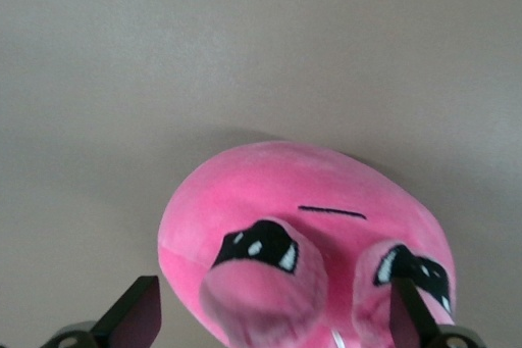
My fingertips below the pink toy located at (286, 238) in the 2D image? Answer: Yes.
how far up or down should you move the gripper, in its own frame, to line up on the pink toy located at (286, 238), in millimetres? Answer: It's 24 millimetres up in the gripper's frame.
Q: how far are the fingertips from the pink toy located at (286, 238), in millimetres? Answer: It's 26 millimetres.
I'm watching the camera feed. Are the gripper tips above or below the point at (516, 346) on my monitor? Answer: The gripper tips appear above the point at (516, 346) in the camera image.
